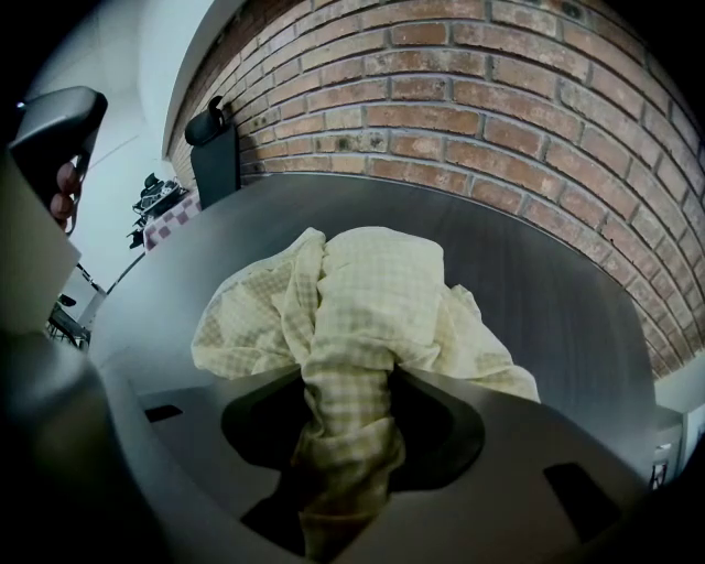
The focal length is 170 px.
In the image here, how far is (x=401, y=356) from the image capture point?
0.279 feet

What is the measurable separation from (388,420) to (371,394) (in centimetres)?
1.8

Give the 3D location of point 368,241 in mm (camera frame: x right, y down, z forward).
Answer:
(11, -30, 117)

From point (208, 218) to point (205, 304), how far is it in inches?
13.22

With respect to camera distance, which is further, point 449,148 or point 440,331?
point 449,148

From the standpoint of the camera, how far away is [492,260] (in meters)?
0.17

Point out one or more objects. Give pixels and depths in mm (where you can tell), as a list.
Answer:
- red brick wall [530, 99]
- pale yellow checked cloth garment [375, 288]: 99 mm

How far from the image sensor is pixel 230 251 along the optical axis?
0.22 metres

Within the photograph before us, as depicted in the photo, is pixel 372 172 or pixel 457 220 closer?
pixel 457 220

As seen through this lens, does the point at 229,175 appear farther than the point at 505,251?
Yes

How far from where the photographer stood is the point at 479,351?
0.317 ft

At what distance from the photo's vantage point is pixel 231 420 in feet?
0.12

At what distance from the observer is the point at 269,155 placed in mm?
494

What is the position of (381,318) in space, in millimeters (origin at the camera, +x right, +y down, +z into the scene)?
(16, 19, 91)

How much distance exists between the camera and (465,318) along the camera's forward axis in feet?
0.35

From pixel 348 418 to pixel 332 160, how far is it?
521 millimetres

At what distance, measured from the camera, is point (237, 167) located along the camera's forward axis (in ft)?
1.57

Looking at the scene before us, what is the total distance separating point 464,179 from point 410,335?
0.34m
